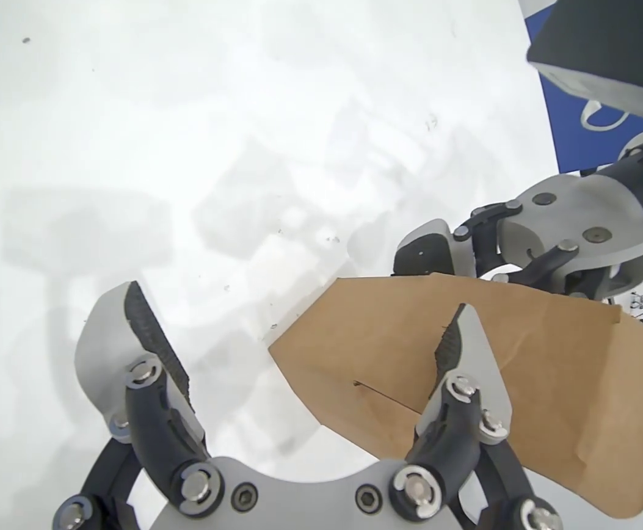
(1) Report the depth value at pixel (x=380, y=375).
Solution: It's 5.0in away.
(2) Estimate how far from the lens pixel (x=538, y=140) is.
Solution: About 20.7in from the camera.
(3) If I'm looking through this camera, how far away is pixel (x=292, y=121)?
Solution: 8.4in from the camera.
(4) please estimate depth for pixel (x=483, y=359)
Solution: 3.7in, roughly.
